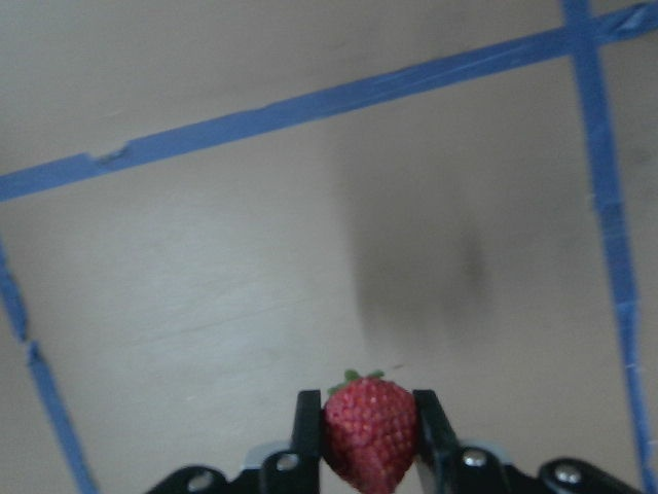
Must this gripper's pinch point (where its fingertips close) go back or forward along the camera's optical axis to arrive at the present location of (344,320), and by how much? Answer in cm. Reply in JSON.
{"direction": "forward", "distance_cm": 3.4}

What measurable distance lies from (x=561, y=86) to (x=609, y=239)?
60 mm

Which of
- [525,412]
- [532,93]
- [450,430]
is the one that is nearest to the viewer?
[450,430]

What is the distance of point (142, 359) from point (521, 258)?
16.2 centimetres

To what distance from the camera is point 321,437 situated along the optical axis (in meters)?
0.137

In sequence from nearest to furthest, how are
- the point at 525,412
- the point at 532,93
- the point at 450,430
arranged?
the point at 450,430
the point at 532,93
the point at 525,412

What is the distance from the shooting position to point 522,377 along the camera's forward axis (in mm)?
195

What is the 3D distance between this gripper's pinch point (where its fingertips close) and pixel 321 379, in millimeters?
43

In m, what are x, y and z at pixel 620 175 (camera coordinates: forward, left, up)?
(0.178, -0.108, 0.027)

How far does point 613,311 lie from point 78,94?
22.5 centimetres

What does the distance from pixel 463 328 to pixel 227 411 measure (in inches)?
4.15

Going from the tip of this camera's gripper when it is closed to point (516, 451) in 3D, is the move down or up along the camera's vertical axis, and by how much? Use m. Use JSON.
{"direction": "down", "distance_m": 0.028}

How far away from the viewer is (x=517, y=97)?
175 millimetres

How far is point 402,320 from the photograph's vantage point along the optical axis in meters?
0.193

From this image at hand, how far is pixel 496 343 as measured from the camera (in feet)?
0.632

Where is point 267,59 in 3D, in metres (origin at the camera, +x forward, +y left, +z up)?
(0.178, 0.023, 0.071)

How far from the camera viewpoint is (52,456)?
21.4 cm

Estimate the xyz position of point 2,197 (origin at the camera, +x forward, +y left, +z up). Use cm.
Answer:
(19.3, 13.3, 2.1)

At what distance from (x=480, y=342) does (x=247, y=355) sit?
9.6cm

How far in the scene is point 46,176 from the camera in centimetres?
19.1

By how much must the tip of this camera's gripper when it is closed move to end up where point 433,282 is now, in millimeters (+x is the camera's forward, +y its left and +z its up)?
(29, -29, 44)

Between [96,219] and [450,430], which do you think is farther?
[96,219]

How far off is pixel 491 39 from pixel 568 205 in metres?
0.068

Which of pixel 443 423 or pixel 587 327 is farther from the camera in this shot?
pixel 587 327

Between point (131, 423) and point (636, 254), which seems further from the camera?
point (131, 423)

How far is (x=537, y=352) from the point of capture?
193 millimetres

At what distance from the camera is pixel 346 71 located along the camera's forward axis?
17.7 cm
